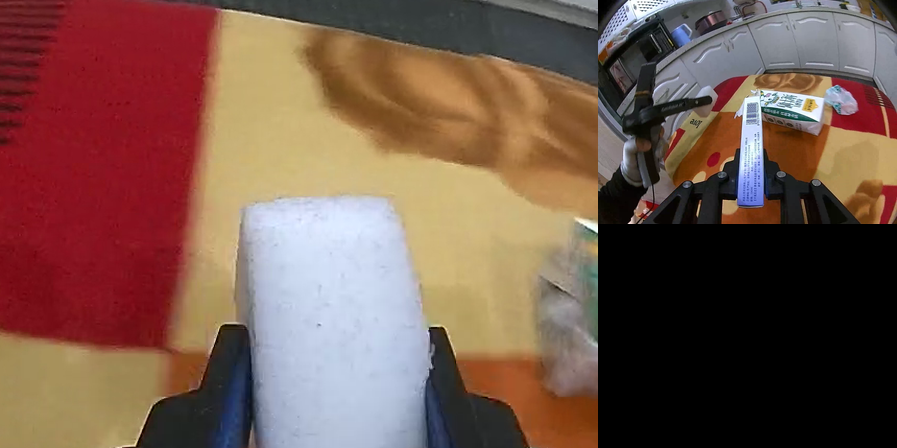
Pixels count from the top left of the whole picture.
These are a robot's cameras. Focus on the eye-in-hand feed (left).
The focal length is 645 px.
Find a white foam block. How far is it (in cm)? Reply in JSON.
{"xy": [328, 335], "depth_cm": 10.3}
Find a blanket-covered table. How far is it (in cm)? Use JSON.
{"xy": [5, 243], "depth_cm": 18.7}
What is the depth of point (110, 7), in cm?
27.3
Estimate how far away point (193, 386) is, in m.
0.175
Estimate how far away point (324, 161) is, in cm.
24.2
